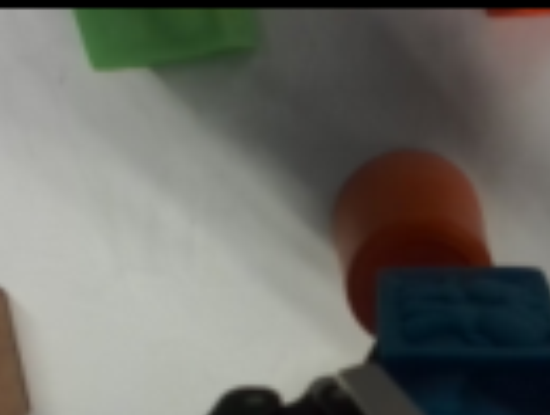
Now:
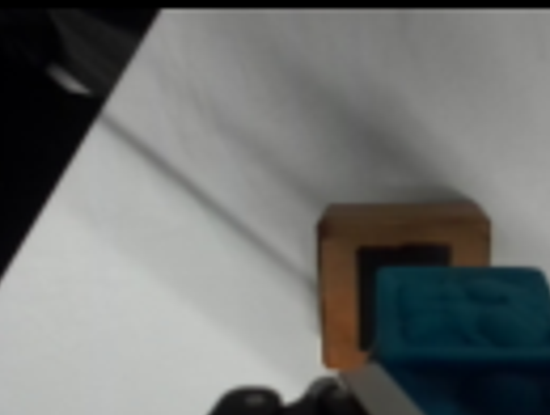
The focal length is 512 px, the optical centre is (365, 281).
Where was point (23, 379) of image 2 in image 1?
out of view
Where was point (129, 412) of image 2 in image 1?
out of view
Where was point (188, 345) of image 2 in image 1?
out of view
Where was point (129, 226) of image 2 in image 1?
out of view
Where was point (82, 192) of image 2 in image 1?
out of view
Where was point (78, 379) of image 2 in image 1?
out of view
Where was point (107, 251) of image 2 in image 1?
out of view
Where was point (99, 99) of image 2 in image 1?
out of view
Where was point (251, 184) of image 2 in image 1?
out of view
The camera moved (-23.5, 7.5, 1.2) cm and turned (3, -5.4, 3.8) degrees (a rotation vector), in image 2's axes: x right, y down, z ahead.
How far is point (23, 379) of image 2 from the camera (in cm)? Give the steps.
In image 1: out of view, so can't triangulate
Depth ≈ 34.4 cm
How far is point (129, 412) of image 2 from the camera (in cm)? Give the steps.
In image 1: out of view, so can't triangulate
Depth ≈ 34.8 cm
